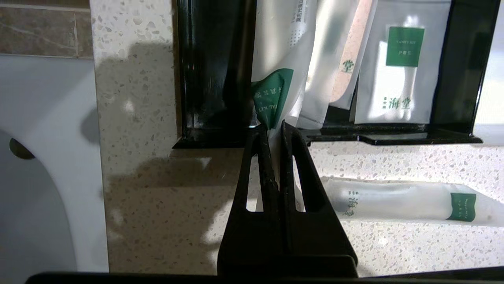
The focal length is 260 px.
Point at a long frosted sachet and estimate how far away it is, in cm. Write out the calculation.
Position in the image: (276, 90)
Edge pixels: (250, 87), (304, 91)
Apparent size = √((304 - 250)² + (91 - 87)²) = 54 px
Real size ≈ 3.1 cm
Depth = focal length × real size / apparent size = 260 × 3.1 / 54 = 14.9 cm
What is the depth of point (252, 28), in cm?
18.2
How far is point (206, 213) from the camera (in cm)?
21.5
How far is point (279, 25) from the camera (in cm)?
15.1
